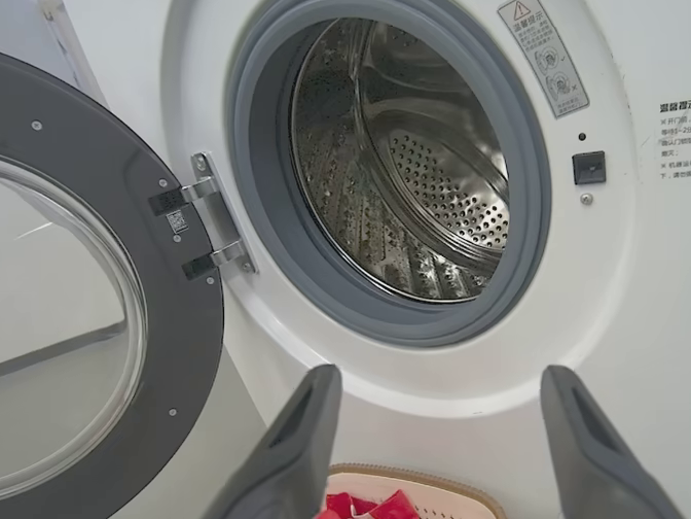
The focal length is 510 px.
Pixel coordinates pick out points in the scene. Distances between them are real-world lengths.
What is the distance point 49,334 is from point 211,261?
156 millimetres

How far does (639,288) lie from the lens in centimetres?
32.6

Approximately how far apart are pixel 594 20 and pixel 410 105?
1.435 feet

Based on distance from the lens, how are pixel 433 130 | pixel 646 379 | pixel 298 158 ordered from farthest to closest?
1. pixel 433 130
2. pixel 298 158
3. pixel 646 379

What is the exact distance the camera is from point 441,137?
0.718 m

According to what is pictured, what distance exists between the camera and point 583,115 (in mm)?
320

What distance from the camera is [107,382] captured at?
1.677 ft

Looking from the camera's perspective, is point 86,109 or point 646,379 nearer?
point 646,379

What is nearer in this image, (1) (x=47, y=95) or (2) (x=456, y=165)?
(1) (x=47, y=95)

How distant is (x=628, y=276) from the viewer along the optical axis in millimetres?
330

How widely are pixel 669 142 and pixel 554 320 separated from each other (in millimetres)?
168

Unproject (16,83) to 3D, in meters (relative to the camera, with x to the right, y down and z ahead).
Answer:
(-0.261, -0.140, 0.451)

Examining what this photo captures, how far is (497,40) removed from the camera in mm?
335

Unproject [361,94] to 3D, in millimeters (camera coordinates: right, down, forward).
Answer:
(23, -225, 714)

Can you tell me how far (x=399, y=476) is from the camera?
1.837 feet

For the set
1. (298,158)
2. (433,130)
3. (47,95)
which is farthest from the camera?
(433,130)

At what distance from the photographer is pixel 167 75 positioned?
0.520 meters

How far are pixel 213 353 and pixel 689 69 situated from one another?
19.31 inches

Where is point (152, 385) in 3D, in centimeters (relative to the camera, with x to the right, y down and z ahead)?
(-19.0, 12.6, 52.8)

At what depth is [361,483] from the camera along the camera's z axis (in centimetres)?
58.2

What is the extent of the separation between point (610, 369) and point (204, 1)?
46.5 cm

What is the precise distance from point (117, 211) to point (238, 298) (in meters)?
0.158

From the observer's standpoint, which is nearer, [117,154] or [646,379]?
[646,379]
